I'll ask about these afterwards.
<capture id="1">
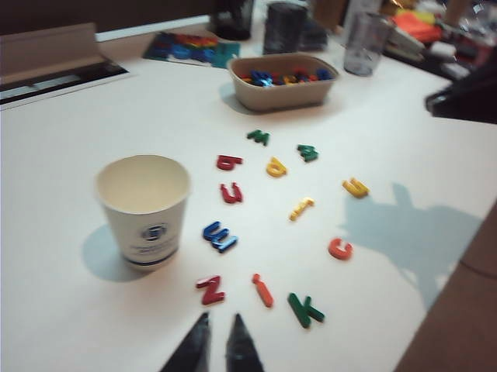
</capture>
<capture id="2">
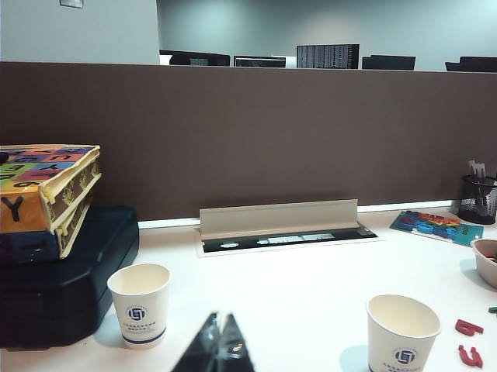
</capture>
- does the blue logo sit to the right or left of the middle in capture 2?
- Right
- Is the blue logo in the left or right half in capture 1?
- Left
